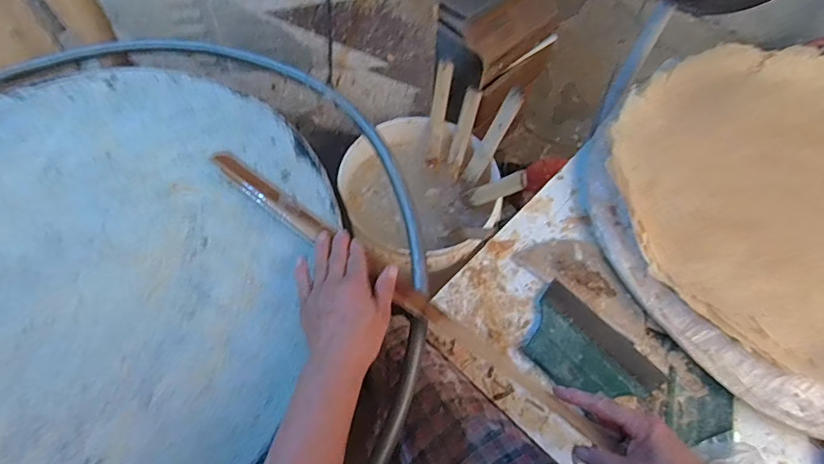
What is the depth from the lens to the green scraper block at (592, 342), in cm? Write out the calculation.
Edges: (543, 293), (659, 388)
Real size across the line of sight ≈ 21.4 cm
Apparent size = √((659 - 543)² + (388 - 293)²) = 150 px
Focal length ≈ 460 px
Depth = focal length × real size / apparent size = 460 × 21.4 / 150 = 65.6 cm
